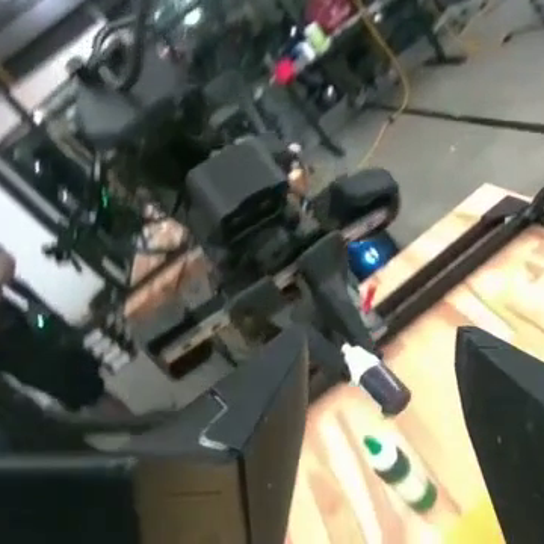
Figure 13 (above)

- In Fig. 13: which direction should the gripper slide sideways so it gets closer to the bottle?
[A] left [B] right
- [B]
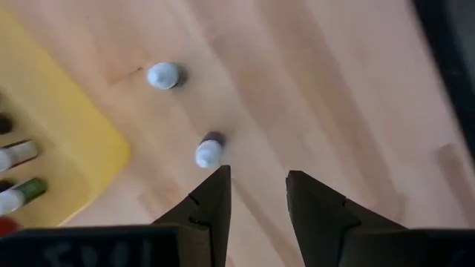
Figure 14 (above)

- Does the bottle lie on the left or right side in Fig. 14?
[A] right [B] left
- [B]
